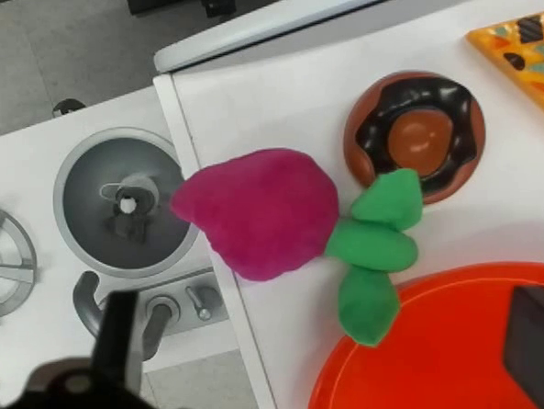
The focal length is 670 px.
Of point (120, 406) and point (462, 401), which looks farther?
point (462, 401)

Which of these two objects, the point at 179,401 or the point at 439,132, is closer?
the point at 439,132

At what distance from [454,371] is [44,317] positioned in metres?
0.53

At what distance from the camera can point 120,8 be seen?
112.6 centimetres

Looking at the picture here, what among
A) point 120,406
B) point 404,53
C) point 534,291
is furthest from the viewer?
point 404,53

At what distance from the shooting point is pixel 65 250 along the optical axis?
725 millimetres

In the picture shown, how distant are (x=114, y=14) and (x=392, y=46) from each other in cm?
90.4

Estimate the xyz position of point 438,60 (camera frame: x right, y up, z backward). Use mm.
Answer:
(74, 65, -319)

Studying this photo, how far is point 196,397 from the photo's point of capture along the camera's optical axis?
123.3 cm

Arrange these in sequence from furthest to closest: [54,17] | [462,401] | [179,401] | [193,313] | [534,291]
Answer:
1. [179,401]
2. [54,17]
3. [193,313]
4. [462,401]
5. [534,291]

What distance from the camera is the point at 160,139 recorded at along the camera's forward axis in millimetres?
709

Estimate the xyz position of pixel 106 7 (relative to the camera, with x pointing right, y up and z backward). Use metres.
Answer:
(-0.278, 0.329, -1.124)

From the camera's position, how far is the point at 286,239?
0.949ft

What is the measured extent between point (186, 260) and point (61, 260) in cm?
14.0

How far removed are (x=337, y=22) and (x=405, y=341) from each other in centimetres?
15.5

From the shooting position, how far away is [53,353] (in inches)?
29.22

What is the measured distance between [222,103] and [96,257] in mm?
447

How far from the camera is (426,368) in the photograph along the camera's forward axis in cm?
33.7

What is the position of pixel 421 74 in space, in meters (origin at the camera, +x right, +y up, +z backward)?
(0.064, 0.055, -0.302)

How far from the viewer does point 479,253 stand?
13.09 inches

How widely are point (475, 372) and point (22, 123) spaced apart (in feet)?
3.30

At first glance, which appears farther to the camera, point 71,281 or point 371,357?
point 71,281

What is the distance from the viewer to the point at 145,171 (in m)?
0.75
